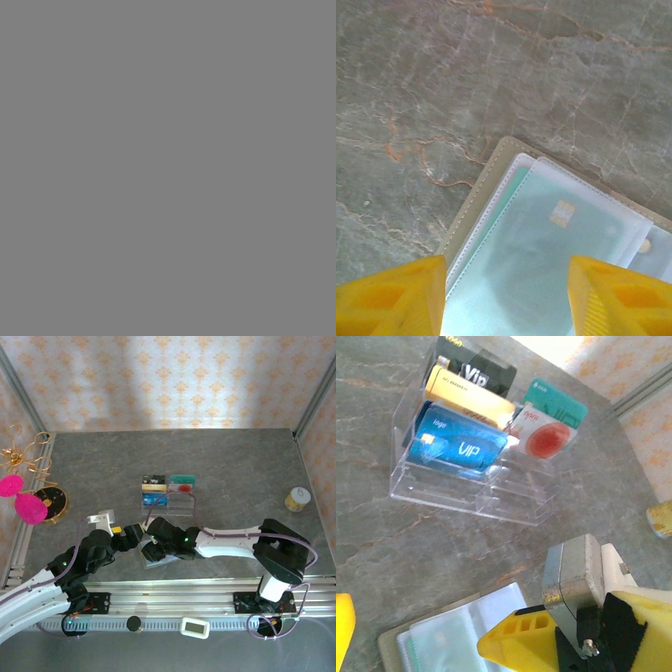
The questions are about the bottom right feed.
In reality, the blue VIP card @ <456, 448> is five centimetres wide.
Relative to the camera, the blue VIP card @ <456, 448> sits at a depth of twenty-six centimetres.
